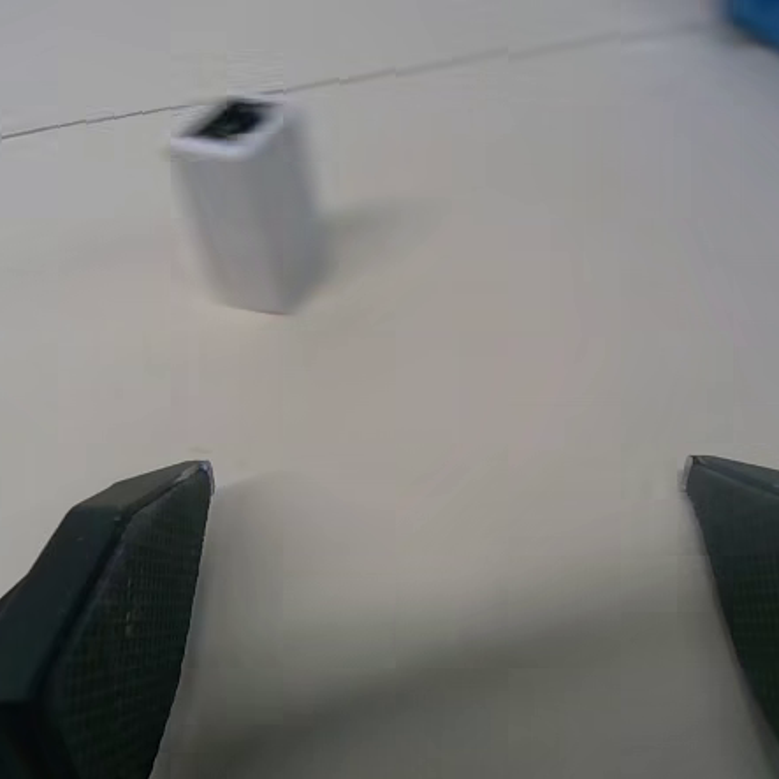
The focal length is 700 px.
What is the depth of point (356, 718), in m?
0.085
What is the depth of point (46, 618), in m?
0.061
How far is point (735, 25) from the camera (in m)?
0.206
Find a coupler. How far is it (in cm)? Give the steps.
Pixel: (245, 199)
Edge pixels: (228, 99), (268, 311)
Size in pixels = √((268 - 228)² + (311 - 99)²) = 216 px
Actual size ≈ 3.8 cm
Distance from the camera = focal length × actual size / size in pixels = 700 × 3.8 / 216 = 12.3 cm
